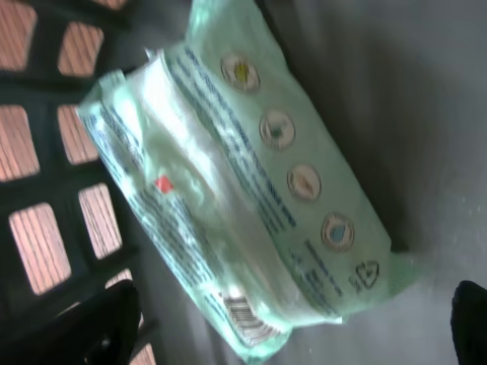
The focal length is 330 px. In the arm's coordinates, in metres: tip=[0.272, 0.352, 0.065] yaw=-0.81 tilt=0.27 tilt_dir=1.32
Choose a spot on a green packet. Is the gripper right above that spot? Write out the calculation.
Green packet: pixel (223, 160)
Where the gripper would land: (294, 276)
Gap right in the picture ≈ -0.022 m
Gap up in the picture ≈ 0.038 m
Picture right, in the arm's axes = (cos(yaw), sin(yaw)) = (cos(-0.81), sin(-0.81)) = (0.689, -0.724)
Picture up, in the arm's axes = (-sin(yaw), cos(yaw)) = (0.724, 0.689)
Move = gap right × picture right + gap up × picture up = -0.022 × (0.689, -0.724) + 0.038 × (0.724, 0.689) = (0.012, 0.042) m
Target = tip + move = (0.272, 0.352) + (0.012, 0.042) = (0.284, 0.394) m
Distance to move = √(0.012² + 0.042²) = 0.044 m
Lined up (within 0.02 m)? 0.044 ≥ 0.02, so no
